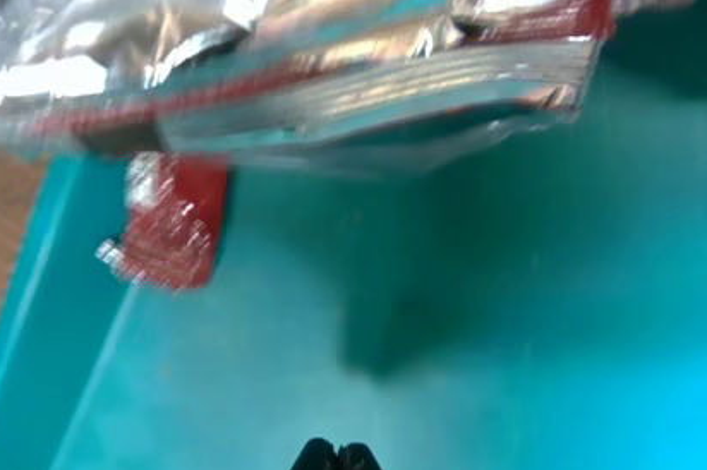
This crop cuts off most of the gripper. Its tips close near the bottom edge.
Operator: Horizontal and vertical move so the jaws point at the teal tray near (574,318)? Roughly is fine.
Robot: Needs 42 mm right and 22 mm up to point at the teal tray.
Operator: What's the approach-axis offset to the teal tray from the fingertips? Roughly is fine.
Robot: Something like 13 mm.
